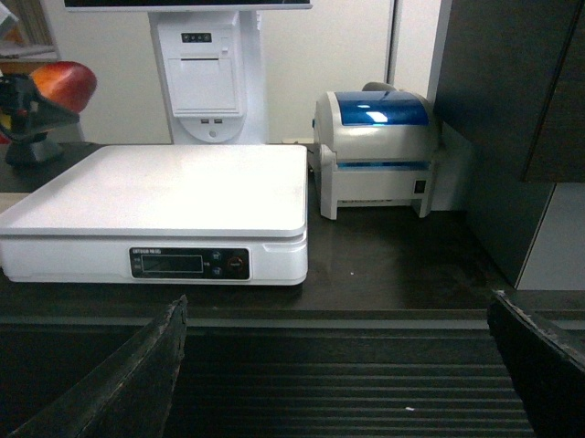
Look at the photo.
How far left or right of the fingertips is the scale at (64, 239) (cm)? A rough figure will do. About 27 cm to the left.
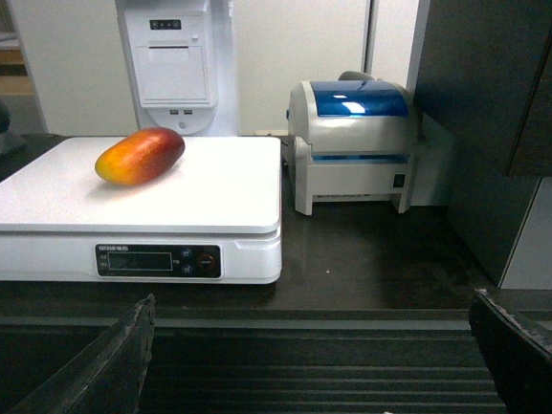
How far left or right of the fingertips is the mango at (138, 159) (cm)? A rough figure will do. About 17 cm to the left.
